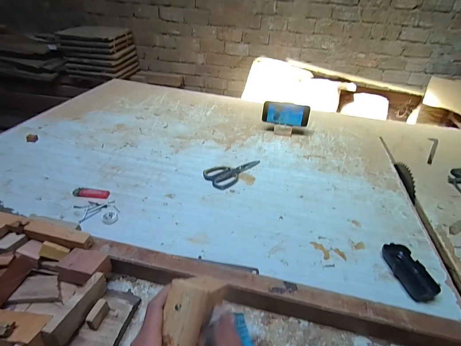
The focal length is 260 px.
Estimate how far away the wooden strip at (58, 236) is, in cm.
45.7
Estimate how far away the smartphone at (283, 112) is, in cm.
94.8
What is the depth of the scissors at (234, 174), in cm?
76.1
